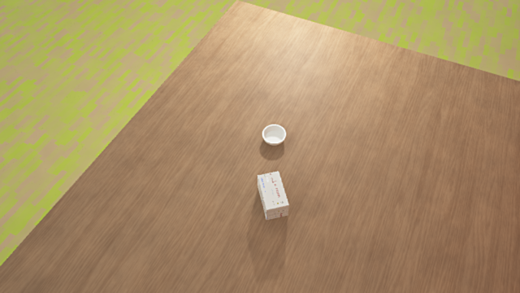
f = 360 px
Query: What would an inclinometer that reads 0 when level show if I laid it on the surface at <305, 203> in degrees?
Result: 0 deg.
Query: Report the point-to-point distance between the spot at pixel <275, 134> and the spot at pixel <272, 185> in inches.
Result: 6 in.
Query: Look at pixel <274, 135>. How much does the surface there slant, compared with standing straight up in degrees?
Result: 89 deg.
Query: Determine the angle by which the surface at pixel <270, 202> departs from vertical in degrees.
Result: 90 deg.
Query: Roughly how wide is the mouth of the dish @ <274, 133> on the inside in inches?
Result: 2 in.
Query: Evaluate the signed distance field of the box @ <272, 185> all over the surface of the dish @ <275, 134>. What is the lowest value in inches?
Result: 3 in.
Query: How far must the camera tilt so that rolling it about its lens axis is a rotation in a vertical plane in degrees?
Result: 56 deg.
